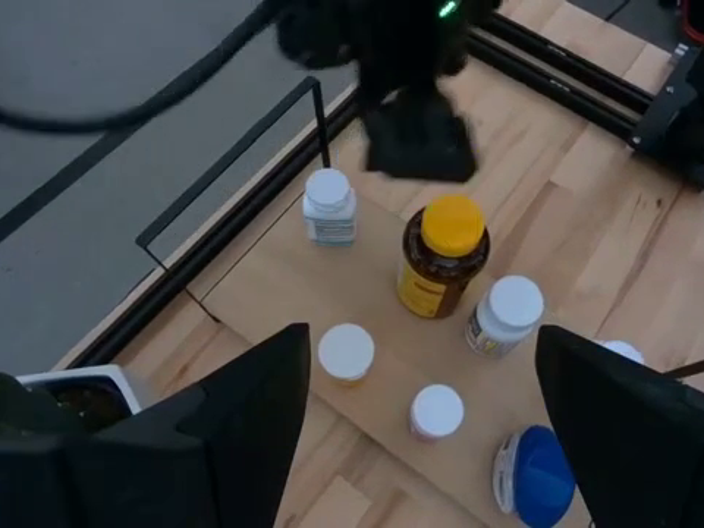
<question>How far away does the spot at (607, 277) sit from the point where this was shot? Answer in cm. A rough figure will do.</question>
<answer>52 cm</answer>
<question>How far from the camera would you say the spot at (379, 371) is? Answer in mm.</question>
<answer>444 mm</answer>
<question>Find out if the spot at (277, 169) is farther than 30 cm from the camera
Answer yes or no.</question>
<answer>yes</answer>
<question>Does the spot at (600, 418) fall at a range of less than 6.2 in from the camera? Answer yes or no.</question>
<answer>yes</answer>
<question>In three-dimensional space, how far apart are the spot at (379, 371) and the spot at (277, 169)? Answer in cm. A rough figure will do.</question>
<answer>28 cm</answer>
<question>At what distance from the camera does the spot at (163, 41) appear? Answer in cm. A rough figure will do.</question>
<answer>186 cm</answer>
